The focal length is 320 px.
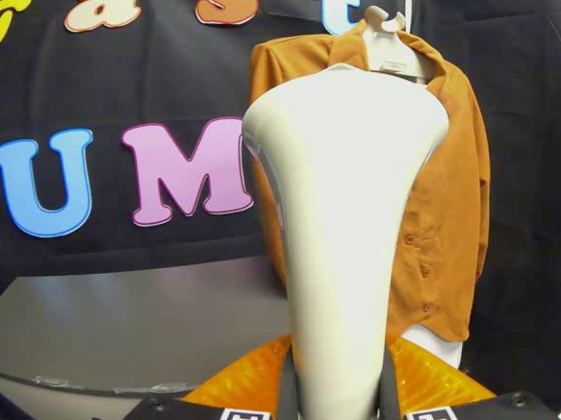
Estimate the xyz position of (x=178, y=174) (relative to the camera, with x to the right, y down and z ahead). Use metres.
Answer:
(-0.287, -0.110, 0.844)

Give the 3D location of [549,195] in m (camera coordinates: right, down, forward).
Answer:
(0.758, -0.041, 0.656)

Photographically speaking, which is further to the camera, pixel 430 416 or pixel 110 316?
pixel 110 316

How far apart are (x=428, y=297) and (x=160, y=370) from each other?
422mm

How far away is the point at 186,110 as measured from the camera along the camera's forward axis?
817mm

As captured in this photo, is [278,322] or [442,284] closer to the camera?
[278,322]

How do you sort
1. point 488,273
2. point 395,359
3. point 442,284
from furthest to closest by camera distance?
point 488,273 → point 442,284 → point 395,359

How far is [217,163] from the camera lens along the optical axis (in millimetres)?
887

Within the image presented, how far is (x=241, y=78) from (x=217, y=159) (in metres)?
0.285

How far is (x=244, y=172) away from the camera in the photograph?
0.926 meters

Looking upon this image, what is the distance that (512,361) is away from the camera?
2.389ft

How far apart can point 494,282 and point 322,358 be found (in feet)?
3.397

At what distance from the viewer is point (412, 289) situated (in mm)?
459

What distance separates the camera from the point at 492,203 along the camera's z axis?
0.859 meters

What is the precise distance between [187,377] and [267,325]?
0.417ft

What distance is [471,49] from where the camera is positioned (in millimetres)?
874

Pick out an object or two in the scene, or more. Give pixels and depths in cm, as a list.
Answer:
- steamer (343, 225): 10.2 cm

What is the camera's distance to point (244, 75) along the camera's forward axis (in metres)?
0.863
